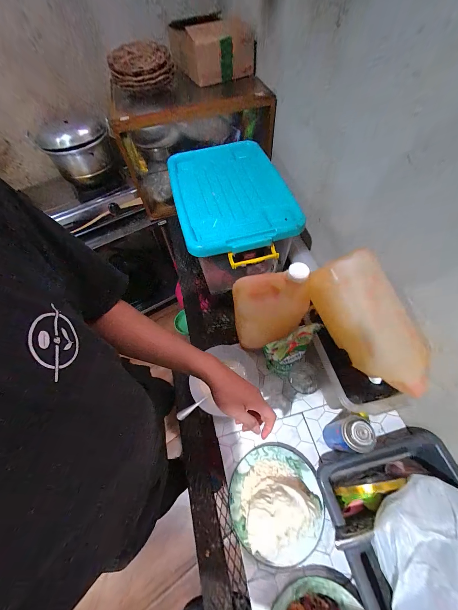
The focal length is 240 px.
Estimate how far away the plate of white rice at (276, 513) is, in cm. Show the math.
Endpoints: (276, 442), (276, 568)
True size: about 27.6 cm
Size in pixels = 568 - 442 = 126 px
Depth = focal length * true size / size in pixels = 240 * 27.6 / 126 = 52.6 cm
